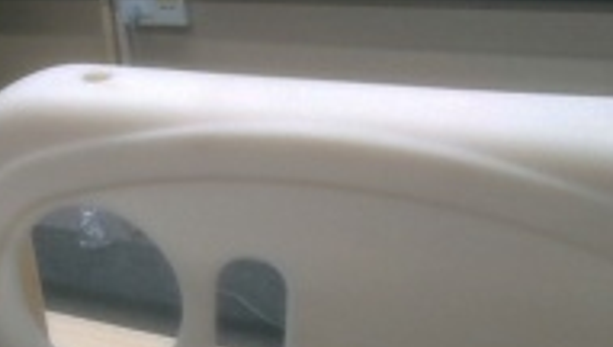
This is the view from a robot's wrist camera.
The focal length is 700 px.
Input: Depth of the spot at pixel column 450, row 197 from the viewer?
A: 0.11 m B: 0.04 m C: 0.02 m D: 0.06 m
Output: D
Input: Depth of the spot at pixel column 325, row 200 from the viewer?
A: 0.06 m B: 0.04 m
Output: A
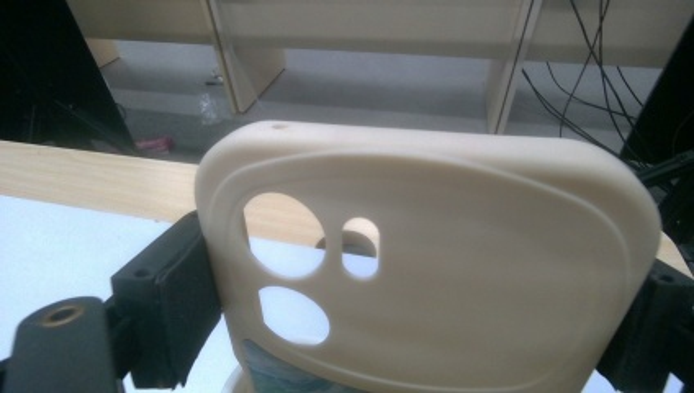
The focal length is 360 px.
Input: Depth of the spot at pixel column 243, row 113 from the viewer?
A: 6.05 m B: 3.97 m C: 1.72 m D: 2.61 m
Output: C
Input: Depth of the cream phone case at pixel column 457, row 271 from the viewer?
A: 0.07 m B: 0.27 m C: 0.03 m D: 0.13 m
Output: A
